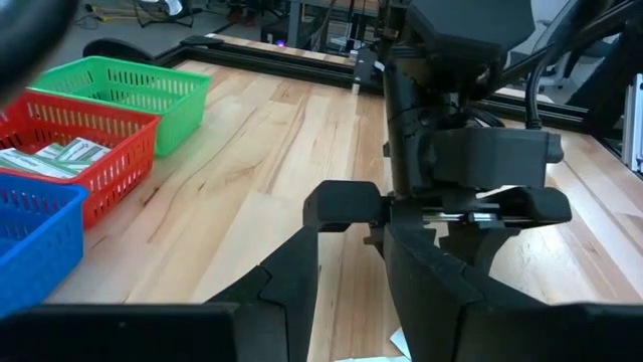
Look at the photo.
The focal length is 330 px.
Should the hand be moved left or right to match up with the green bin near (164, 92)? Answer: Left.
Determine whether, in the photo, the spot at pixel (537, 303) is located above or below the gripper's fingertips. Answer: Below.
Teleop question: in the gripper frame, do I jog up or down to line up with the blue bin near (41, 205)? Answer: Down.
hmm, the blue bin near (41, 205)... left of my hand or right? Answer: Left.
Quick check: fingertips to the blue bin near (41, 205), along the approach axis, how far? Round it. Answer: Approximately 10 cm.
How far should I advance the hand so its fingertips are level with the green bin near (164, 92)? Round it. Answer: Approximately 31 cm.
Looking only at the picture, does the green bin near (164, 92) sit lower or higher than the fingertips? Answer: Higher.
